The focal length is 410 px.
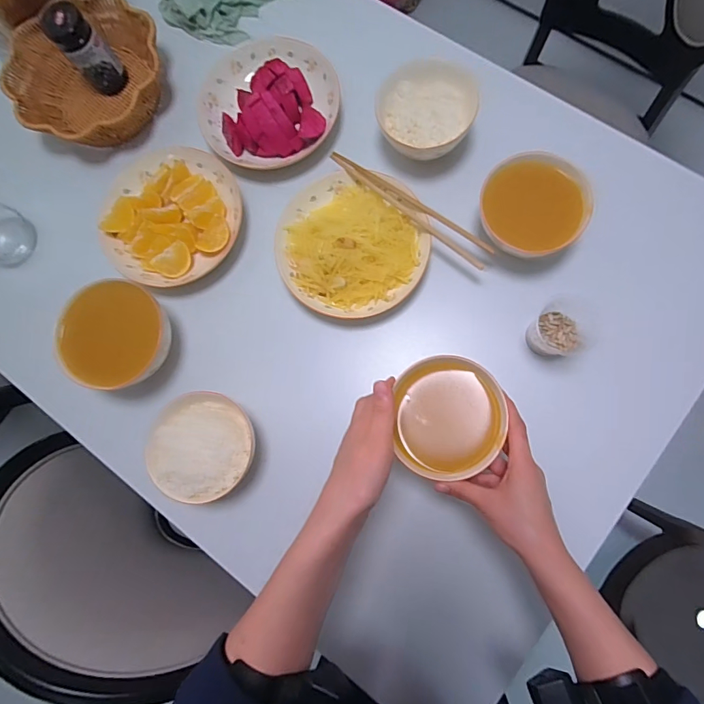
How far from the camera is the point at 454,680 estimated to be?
1.626ft

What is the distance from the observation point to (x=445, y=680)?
49.7cm

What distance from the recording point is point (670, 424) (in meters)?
0.506

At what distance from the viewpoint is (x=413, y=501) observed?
1.804 ft

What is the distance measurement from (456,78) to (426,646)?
749 mm

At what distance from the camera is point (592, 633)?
1.059 feet

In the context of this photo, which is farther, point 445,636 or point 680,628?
point 680,628

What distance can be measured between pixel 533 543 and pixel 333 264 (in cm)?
39.7

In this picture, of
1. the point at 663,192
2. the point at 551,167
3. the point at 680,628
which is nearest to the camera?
the point at 551,167

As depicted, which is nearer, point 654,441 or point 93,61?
point 654,441

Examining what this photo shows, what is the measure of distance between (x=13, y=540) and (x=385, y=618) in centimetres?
47.7

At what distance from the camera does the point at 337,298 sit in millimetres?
562

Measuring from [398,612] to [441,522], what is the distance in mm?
127

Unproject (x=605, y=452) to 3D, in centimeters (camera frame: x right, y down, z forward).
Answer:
(33.4, 13.2, 52.4)

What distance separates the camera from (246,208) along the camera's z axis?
65.1cm

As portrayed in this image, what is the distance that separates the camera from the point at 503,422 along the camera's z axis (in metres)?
0.438

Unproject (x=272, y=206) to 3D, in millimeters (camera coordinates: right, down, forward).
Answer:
(-121, -225, 653)

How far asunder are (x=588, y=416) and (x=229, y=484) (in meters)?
0.475

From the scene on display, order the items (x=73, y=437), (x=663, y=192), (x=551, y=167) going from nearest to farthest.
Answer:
(x=551, y=167) < (x=663, y=192) < (x=73, y=437)

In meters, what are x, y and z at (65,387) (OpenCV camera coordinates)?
(-0.410, 0.052, 0.615)

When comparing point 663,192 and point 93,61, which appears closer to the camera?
point 663,192

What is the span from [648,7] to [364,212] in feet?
2.582

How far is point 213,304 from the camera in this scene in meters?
0.649
